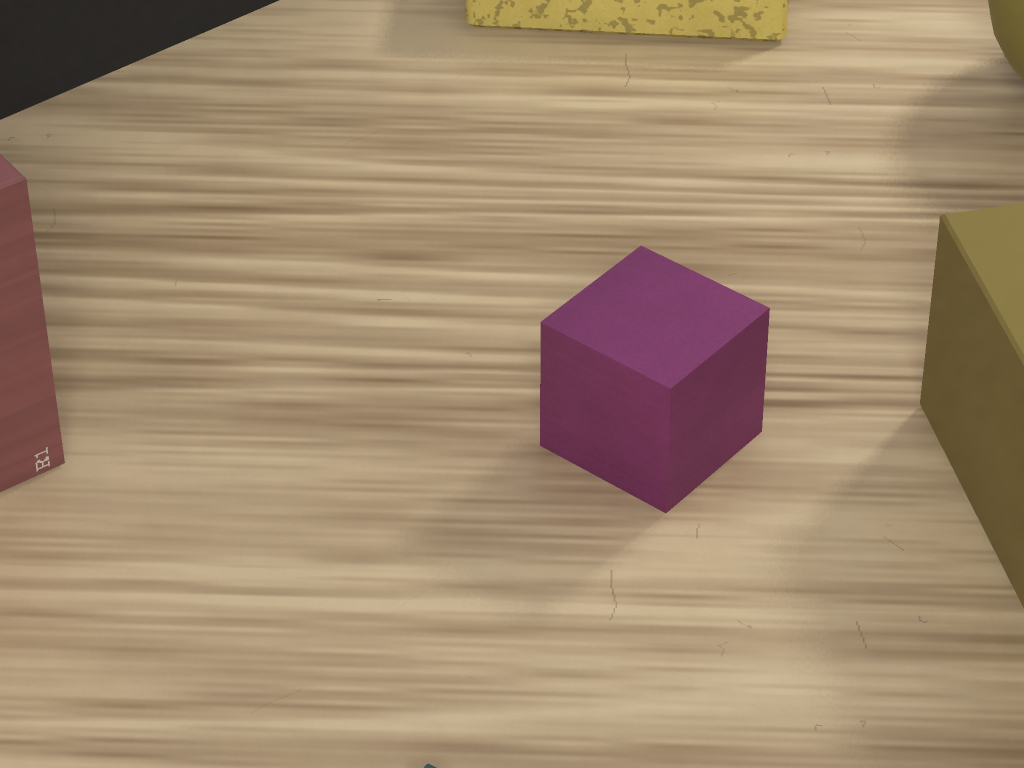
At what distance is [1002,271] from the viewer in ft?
2.059

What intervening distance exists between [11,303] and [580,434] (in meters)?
0.127

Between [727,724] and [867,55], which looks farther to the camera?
[867,55]

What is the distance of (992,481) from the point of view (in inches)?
25.00

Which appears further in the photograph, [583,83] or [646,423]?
[583,83]

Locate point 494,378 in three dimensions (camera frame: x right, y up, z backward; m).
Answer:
(-0.004, 0.001, -0.687)

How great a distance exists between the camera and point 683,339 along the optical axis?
641mm

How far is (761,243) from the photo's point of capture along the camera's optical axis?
2.383 feet

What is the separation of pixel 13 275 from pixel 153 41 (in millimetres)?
178

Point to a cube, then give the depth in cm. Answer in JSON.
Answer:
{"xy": [653, 377], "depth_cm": 63.1}

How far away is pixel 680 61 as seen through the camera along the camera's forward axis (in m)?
0.788

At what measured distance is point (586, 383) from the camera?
64.6 cm

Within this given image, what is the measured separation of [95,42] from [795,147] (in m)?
0.184

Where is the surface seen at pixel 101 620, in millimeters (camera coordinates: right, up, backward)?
(-86, -50, -627)

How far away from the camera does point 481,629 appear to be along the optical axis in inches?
24.57

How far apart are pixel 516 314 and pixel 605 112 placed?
87mm

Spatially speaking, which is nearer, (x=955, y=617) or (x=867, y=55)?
(x=955, y=617)

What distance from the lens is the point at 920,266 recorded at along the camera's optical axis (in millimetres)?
719
